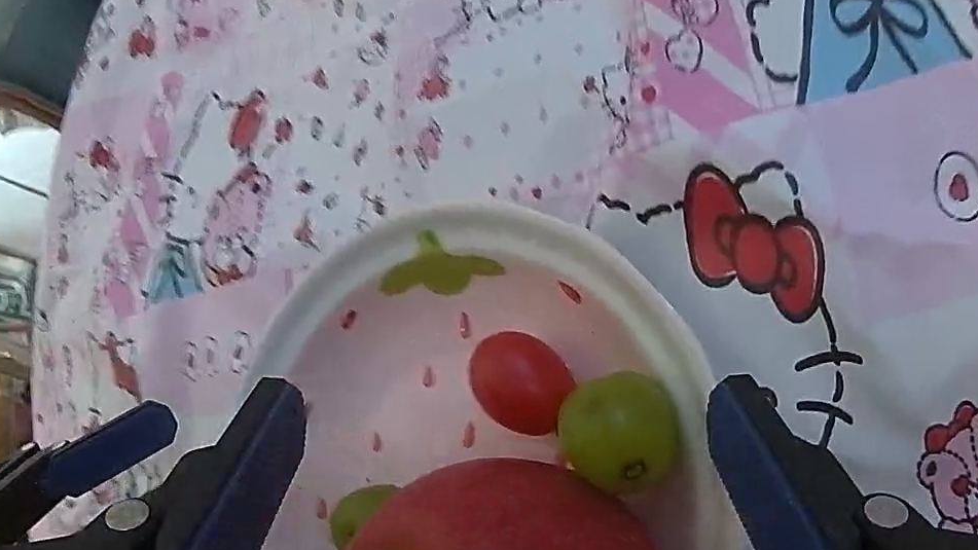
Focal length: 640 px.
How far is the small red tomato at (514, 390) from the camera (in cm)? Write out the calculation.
Physical size ≈ 2.9 cm
Opposite edges: (499, 424), (538, 338)
Apparent size = √((538 − 499)² + (424 − 338)²) = 94 px
Depth = focal length × physical size / apparent size = 640 × 2.9 / 94 = 19.7 cm
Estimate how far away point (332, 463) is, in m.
0.233
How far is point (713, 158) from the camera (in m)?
0.166
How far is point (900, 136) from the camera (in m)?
0.138
